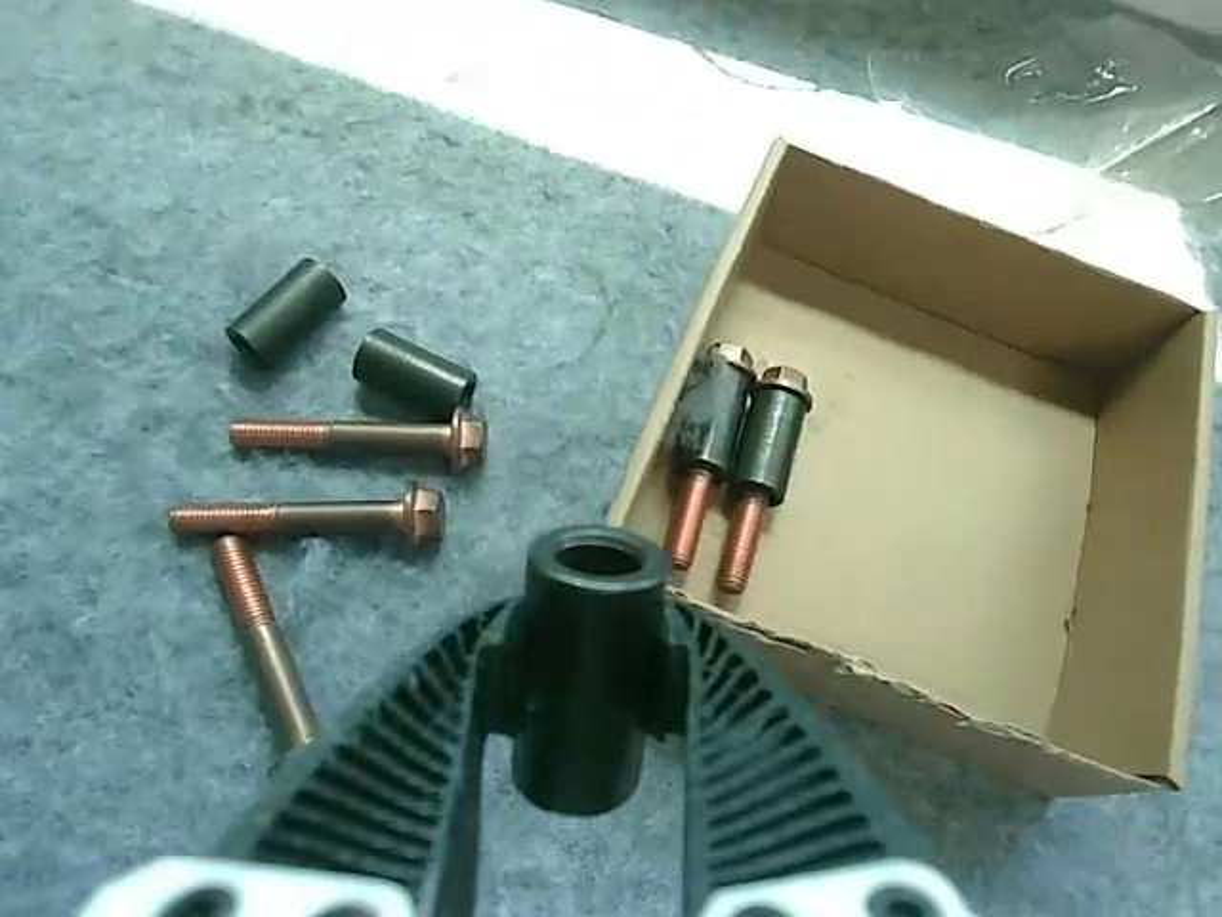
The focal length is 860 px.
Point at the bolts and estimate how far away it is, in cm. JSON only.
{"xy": [327, 512], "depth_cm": 24.3}
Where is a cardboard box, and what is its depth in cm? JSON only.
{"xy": [1127, 554], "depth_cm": 25.5}
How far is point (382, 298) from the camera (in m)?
0.284
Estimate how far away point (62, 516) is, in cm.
24.0
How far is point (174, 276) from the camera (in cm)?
27.6
